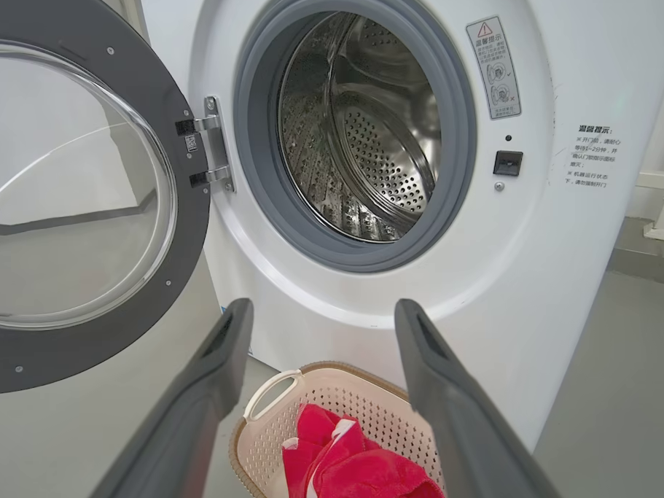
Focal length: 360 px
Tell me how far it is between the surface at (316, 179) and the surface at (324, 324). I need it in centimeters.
36.9
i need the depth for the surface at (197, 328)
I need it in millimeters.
927
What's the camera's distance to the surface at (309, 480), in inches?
17.5
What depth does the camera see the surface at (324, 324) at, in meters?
0.581
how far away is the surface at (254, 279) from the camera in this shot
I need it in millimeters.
647
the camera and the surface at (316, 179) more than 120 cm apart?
Nope
